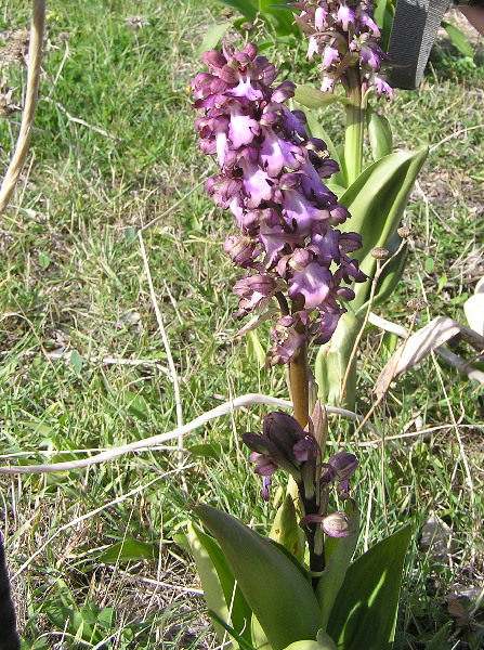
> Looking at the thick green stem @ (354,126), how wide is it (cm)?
Looks like 1.4 cm.
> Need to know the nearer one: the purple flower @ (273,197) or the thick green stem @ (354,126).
The purple flower is in front.
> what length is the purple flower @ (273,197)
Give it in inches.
Around 6.3 in long.
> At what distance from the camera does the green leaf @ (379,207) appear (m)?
Estimated at 0.913 m.
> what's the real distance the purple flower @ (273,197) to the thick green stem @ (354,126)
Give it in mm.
Around 342 mm, point to point.
